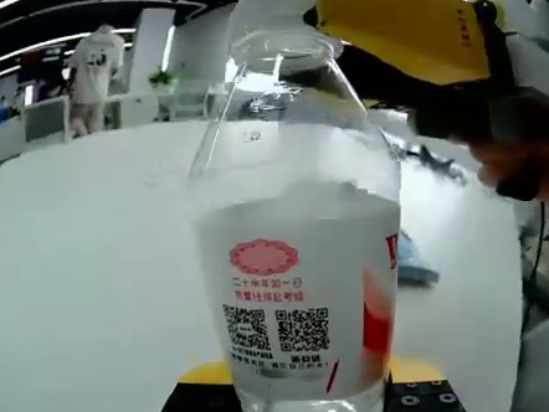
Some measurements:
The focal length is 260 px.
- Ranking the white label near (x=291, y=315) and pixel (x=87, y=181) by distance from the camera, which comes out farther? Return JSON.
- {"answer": "pixel (x=87, y=181)"}
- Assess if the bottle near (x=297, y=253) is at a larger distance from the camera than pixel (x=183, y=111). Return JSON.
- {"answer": false}
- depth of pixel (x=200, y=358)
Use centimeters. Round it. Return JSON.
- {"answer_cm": 17}
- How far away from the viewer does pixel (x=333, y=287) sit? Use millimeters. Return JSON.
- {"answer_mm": 57}
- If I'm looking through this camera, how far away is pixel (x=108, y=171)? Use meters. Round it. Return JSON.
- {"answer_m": 0.46}
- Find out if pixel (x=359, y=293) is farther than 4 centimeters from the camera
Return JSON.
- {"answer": true}
